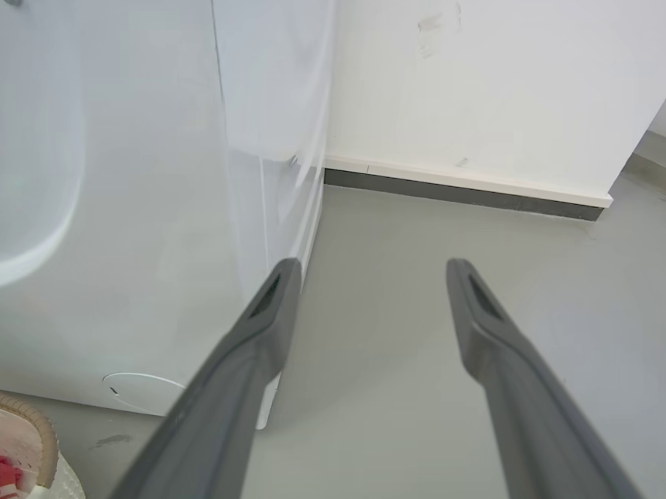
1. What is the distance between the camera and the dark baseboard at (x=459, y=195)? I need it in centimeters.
88.3 centimeters
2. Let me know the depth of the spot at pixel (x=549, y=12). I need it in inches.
24.6 inches
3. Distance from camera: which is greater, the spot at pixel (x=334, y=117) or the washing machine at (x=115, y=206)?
the spot at pixel (x=334, y=117)
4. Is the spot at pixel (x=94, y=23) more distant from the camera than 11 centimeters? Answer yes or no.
yes
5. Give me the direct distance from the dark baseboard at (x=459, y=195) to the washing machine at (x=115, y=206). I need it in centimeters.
78.9 centimeters
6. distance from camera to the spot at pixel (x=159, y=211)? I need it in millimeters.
236 millimeters
